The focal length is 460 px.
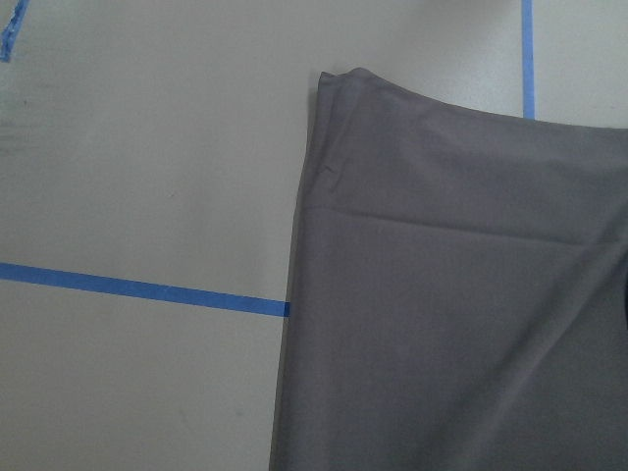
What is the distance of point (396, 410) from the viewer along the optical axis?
295mm

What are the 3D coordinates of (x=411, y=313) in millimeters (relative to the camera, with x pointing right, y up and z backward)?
(67, -52, -313)

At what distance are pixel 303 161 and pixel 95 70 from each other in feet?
0.533

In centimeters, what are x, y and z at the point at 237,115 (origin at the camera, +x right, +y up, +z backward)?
(-5.6, 9.0, -33.4)

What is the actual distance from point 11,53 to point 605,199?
18.09 inches

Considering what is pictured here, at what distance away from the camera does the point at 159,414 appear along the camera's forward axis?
276mm

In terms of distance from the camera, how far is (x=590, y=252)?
0.348m

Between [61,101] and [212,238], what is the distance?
0.473ft

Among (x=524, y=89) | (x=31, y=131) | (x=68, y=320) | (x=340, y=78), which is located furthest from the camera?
(x=524, y=89)

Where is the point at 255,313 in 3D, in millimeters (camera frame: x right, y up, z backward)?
(-39, -49, -299)

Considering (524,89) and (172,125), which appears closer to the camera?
(172,125)

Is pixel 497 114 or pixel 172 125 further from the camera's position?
pixel 497 114

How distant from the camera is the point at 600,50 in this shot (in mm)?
402

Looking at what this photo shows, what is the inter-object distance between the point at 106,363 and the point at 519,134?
13.56 inches

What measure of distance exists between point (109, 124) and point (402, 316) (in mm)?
243

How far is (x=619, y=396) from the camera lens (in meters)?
0.320

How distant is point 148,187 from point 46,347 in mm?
117

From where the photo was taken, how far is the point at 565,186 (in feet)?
1.183

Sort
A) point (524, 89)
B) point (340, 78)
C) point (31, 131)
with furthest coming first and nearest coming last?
point (524, 89)
point (340, 78)
point (31, 131)

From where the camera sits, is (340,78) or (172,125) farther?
(340,78)

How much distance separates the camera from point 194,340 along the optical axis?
289 mm

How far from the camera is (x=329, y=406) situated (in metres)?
0.289

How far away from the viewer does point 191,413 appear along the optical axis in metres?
0.278
